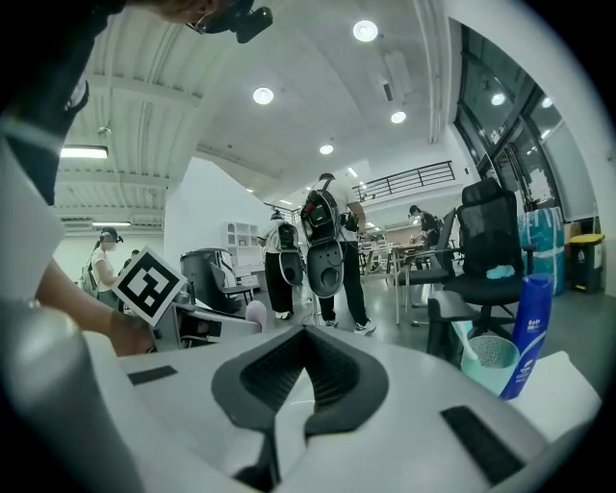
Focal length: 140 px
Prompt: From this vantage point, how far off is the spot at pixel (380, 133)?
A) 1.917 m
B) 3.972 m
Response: B) 3.972 m

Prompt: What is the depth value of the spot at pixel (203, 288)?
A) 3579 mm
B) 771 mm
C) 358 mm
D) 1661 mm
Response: D) 1661 mm

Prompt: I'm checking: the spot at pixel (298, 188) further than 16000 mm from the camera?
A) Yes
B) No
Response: B) No

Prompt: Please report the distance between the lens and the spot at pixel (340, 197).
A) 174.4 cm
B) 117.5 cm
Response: B) 117.5 cm

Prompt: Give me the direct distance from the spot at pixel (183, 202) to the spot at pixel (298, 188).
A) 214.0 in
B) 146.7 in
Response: A) 214.0 in

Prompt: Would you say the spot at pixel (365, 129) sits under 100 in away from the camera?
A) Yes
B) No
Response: B) No

